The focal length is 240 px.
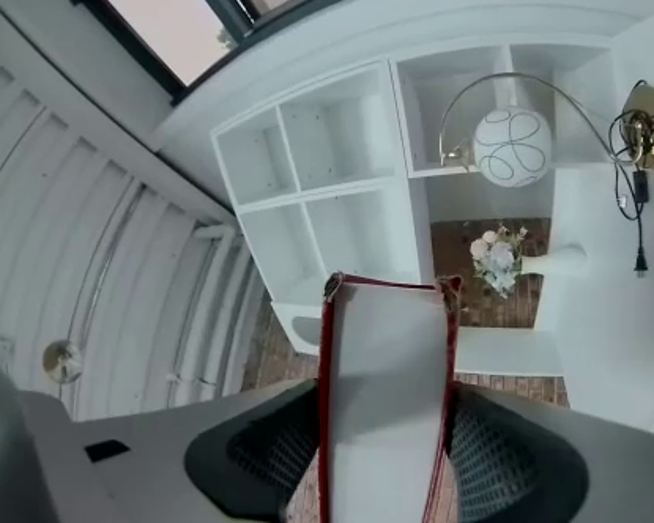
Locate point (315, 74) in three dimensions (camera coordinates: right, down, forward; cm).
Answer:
(-7.0, -68.9, 77.1)

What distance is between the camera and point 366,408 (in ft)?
0.279

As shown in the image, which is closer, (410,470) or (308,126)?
(410,470)

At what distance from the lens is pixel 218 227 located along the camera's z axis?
1748mm

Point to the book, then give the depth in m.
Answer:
(382,426), 0.082 m

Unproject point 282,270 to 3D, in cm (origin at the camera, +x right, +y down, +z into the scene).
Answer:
(-20.7, 4.0, 113.3)

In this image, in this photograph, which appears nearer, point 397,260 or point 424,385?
point 424,385

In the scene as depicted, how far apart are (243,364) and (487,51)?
207.9cm

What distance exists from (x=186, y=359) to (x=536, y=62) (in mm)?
2145

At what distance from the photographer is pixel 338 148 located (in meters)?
0.915

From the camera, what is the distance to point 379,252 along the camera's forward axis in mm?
1022

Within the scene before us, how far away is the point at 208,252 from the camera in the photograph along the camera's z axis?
6.430ft

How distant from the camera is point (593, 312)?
0.423 metres

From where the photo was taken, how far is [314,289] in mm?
1097

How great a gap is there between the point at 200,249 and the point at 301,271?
3.754 feet

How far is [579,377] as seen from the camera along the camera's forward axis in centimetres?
46.7

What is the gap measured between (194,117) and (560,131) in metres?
1.583

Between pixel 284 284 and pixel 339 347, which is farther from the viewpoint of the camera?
pixel 284 284
